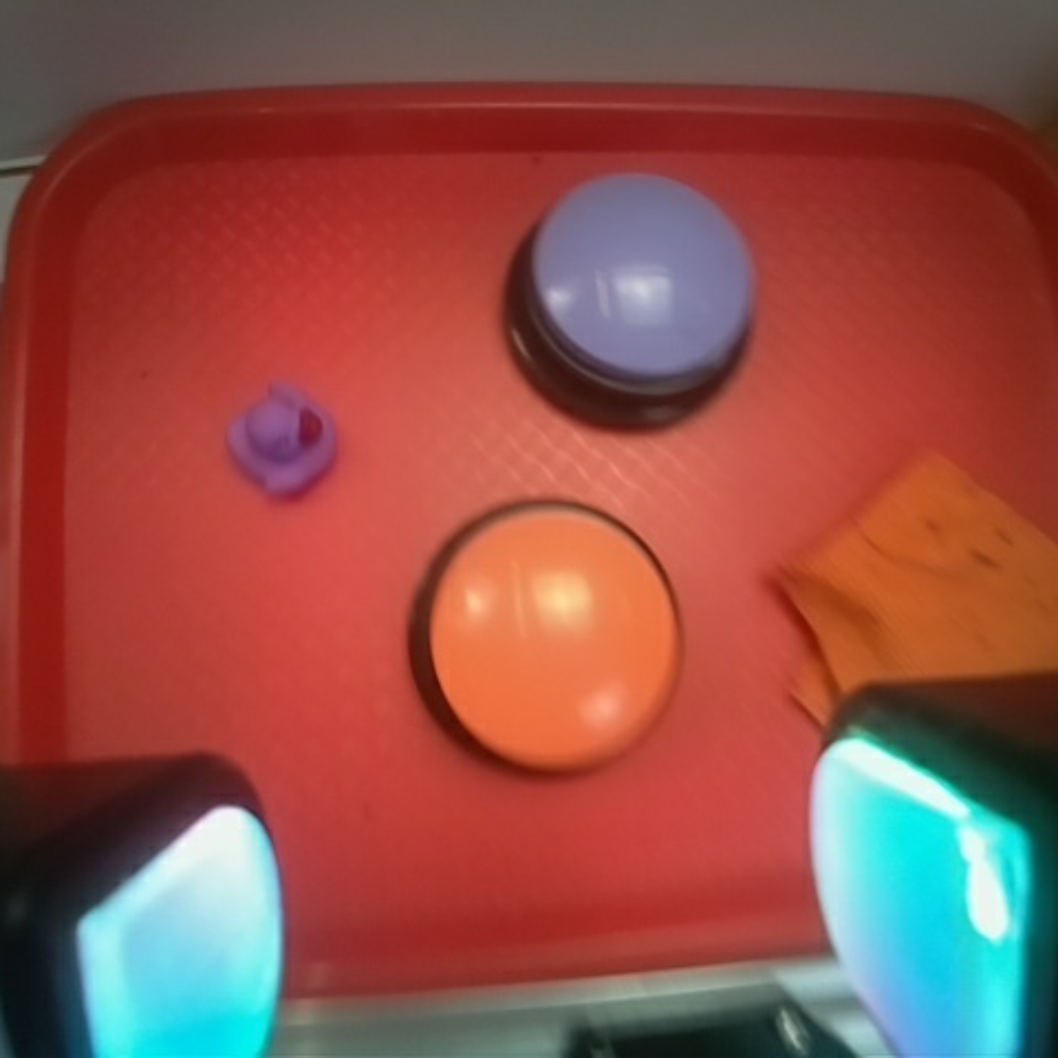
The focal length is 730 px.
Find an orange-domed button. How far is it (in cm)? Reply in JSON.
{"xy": [543, 622], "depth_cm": 21.5}
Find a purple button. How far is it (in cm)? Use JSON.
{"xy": [642, 270], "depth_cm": 22.9}
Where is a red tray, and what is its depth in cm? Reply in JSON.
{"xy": [217, 243], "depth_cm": 25.2}
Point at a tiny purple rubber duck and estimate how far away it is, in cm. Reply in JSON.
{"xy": [285, 435], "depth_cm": 22.4}
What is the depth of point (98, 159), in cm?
24.1
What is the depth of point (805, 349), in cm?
26.6
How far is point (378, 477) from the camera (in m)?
0.24
